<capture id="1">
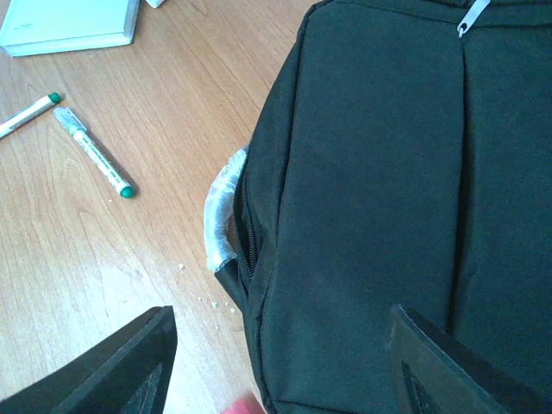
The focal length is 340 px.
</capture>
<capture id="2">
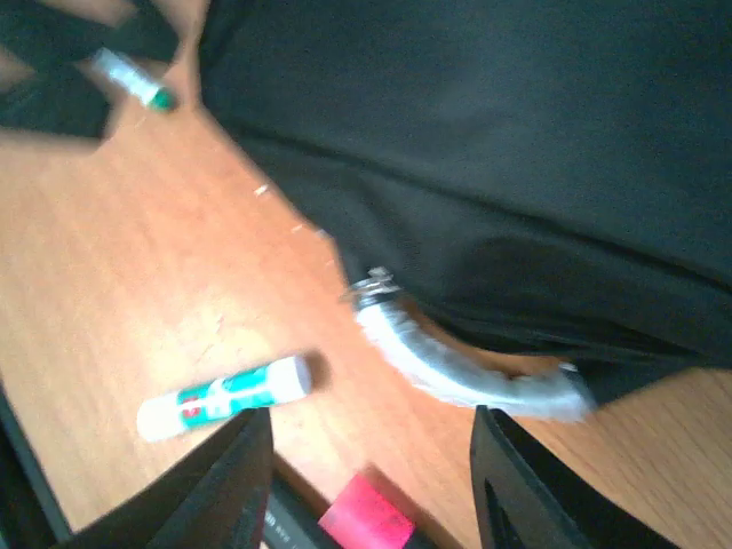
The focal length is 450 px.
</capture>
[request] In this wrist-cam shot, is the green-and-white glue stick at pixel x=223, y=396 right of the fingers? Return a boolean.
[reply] False
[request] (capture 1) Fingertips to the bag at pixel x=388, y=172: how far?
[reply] Around 13 cm.
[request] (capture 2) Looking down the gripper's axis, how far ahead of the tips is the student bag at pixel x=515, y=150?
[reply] Around 6 cm.
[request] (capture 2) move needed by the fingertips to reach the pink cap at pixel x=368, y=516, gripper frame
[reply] Left by 0 cm, then down by 10 cm, then forward by 5 cm.
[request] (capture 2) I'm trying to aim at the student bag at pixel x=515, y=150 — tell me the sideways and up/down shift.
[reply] Right by 4 cm, then up by 5 cm.
